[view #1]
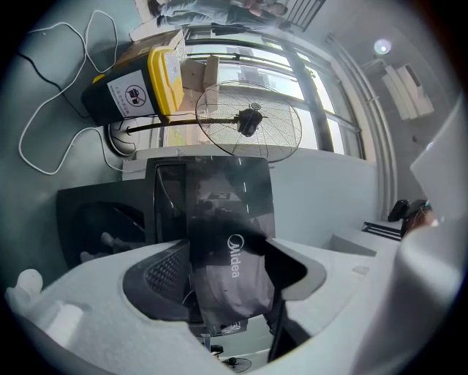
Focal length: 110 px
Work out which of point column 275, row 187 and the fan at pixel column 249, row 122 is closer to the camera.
fan at pixel column 249, row 122
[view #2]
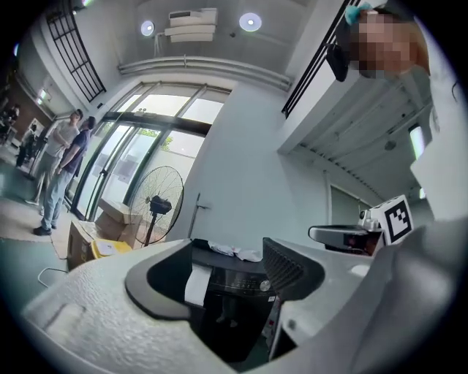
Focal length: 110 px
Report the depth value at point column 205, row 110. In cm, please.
255.4
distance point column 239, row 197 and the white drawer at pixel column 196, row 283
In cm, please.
114.1
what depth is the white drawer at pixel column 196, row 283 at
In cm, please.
35.6
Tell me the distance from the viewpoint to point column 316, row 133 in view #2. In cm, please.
150.3
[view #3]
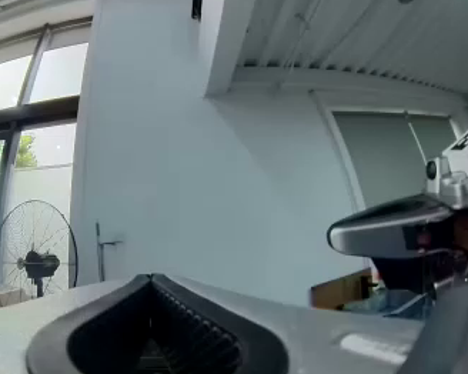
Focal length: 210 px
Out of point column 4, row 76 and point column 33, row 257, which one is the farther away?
point column 4, row 76
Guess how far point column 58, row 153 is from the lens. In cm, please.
175.0
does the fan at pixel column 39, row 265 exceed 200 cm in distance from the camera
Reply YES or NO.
NO
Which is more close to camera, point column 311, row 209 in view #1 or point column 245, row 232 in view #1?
point column 245, row 232 in view #1
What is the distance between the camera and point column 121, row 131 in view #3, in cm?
158.4
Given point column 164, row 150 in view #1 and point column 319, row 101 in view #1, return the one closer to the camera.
point column 164, row 150 in view #1
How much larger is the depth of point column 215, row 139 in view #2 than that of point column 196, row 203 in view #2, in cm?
39.0
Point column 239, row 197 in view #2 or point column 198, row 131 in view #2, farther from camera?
point column 198, row 131 in view #2
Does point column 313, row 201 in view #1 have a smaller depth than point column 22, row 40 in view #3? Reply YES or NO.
YES
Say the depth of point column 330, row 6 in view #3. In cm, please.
154.9
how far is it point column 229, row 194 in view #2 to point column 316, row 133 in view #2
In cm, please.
175.7
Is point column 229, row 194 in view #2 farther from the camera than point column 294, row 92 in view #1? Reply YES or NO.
NO
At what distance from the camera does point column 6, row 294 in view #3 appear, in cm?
91.5
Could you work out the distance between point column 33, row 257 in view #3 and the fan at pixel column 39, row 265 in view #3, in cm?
6.5
